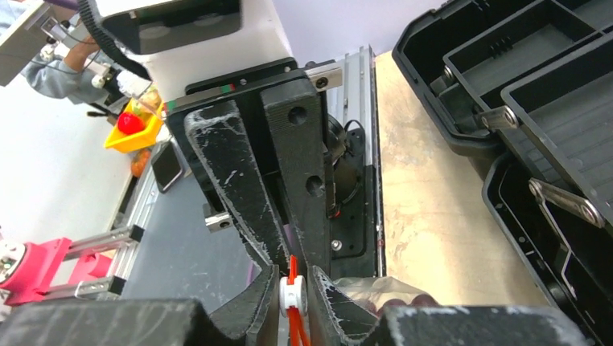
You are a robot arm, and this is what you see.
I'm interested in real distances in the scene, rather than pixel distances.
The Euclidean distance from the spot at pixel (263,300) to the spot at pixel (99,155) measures 115.9 in.
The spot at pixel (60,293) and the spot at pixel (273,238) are 31.6 in apart.
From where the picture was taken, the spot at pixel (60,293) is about 28.6 in away.
